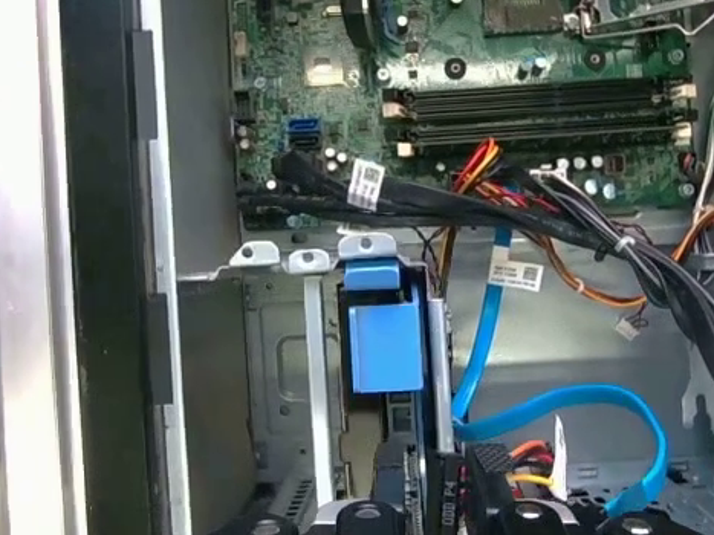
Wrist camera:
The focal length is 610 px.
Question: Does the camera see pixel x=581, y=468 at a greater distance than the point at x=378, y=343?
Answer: yes

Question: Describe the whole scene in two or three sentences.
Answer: An open metal computer case is seen from above, with a green circuit board across the top and thick black cables running below it. A metal bay holding a bright blue plastic part sits near the middle, with flat blue cabling curving to its right. Dark gripper parts show along the bottom edge, and a bright metal edge of the case runs down the left side.

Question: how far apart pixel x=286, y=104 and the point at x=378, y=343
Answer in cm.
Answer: Around 18.3 cm.

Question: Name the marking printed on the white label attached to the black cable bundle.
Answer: A square, QR-style code

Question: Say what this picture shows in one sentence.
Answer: It shows the inside of an open computer case, with a green circuit board, memory slots, bundled cables and a metal drive bay with a blue plastic piece.

